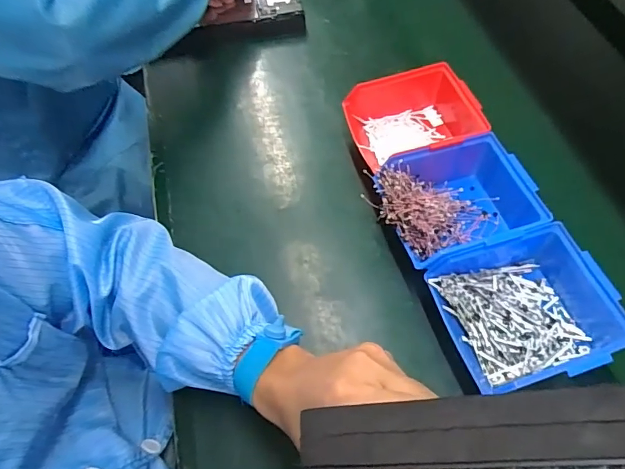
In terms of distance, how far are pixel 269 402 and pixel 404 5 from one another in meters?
0.63

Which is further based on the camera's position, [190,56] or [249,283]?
[190,56]

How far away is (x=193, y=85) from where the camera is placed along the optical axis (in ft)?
2.06

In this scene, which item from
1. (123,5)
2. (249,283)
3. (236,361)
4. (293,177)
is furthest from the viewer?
(293,177)

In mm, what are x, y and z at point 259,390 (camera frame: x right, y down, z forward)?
(-38, 111, 308)

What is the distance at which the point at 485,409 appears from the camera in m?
0.15

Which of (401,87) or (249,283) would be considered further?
(401,87)

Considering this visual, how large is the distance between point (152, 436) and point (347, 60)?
0.54m

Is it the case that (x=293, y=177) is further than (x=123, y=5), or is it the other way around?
(x=293, y=177)

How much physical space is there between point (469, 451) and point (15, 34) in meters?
0.48

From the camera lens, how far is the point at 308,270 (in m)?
0.46

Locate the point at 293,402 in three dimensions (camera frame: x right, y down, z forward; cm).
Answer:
(-1.3, 11.4, 29.5)

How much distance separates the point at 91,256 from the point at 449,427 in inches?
12.07

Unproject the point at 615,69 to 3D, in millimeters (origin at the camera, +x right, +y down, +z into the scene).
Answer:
(524, -286, 750)

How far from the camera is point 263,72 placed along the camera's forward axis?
0.62 meters

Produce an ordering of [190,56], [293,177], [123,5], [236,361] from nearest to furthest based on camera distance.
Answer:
[236,361] < [123,5] < [293,177] < [190,56]

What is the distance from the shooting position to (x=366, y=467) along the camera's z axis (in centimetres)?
15.9

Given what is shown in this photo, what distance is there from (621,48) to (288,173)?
0.62 m

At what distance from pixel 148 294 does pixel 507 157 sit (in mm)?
374

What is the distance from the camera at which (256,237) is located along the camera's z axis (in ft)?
1.57

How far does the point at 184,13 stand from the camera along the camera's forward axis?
502 millimetres

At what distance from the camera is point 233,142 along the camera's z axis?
557 mm

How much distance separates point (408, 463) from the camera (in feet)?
0.50
